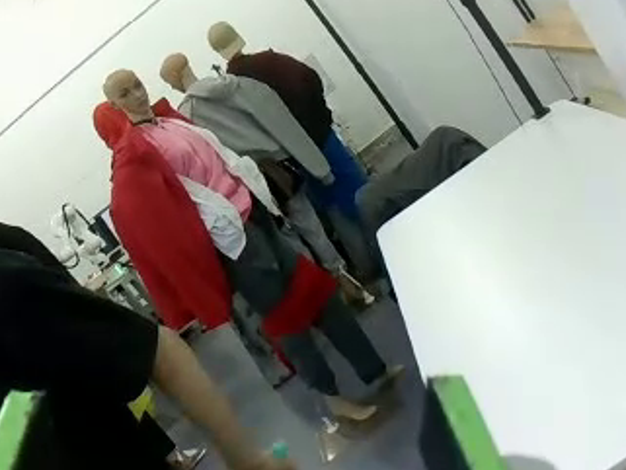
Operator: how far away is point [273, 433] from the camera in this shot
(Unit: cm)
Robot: 297.1
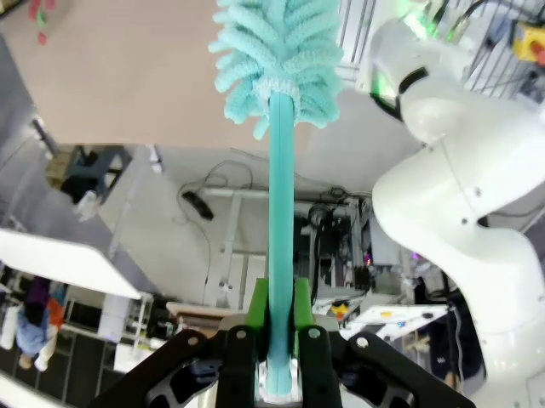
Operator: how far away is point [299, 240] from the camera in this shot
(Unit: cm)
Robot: 205.7
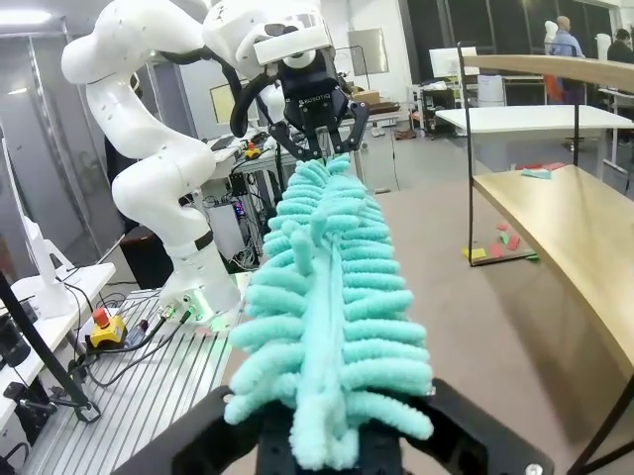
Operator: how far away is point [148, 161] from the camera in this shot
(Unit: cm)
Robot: 65.6
